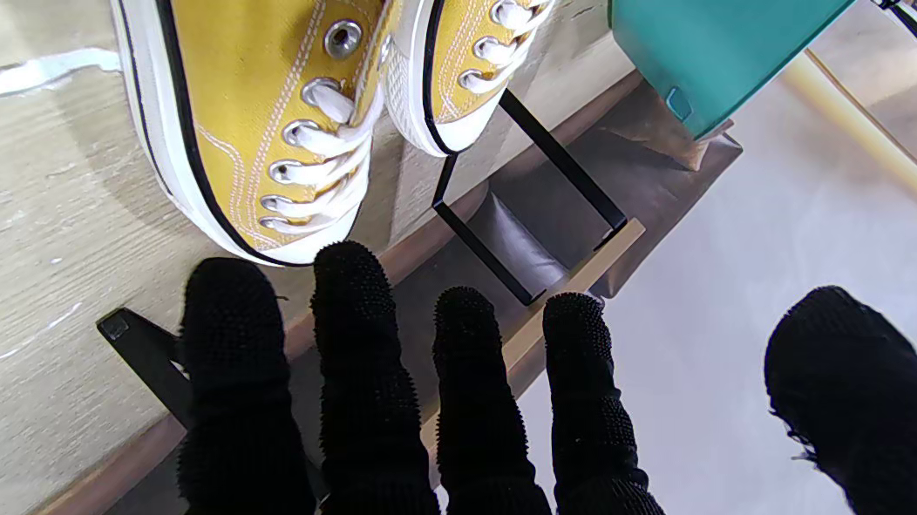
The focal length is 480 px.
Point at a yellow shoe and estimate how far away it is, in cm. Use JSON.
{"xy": [251, 71], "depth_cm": 12.5}
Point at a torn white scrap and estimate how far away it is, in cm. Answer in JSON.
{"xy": [10, 79], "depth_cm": 12.7}
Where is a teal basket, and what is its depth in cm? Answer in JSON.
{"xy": [708, 49], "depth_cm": 37.6}
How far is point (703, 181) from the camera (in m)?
0.68
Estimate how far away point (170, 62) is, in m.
0.12
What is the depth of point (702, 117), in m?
0.42
